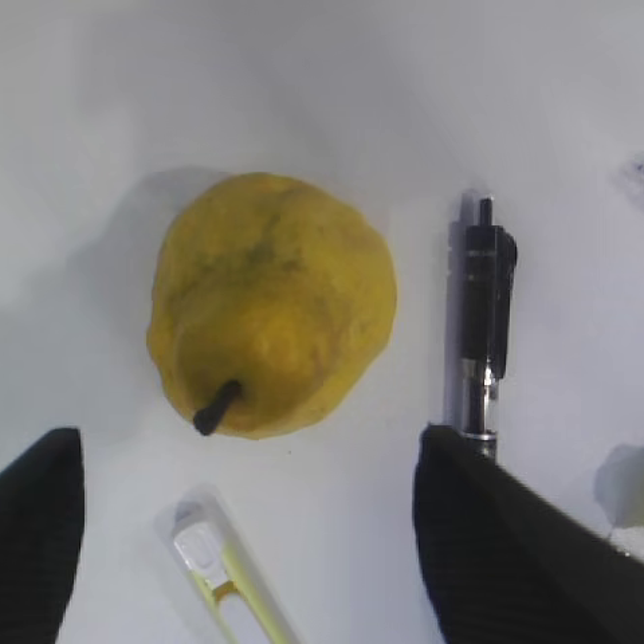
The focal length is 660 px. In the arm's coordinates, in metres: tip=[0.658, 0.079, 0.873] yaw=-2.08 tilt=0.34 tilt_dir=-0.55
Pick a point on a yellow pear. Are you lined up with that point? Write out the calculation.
Yellow pear: at (274, 311)
Where the gripper would land: (248, 454)
Offset right in the picture ≈ 0.005 m
Offset up in the picture ≈ 0.029 m
Picture right, in the arm's axes = (cos(yaw), sin(yaw)) = (cos(-2.08), sin(-2.08)) = (-0.487, -0.873)
Picture up, in the arm's axes = (-sin(yaw), cos(yaw)) = (0.873, -0.487)
Move = offset right * picture right + offset up * picture up = 0.005 * (-0.487, -0.873) + 0.029 * (0.873, -0.487) = (0.023, -0.018) m
Target = tip + move = (0.658, 0.079) + (0.023, -0.018) = (0.681, 0.061) m
Length of the move = sqrt(0.023^2 + (-0.018)^2) = 0.029 m
Lined up (within 0.02 m)? 0.029 >= 0.02, so no
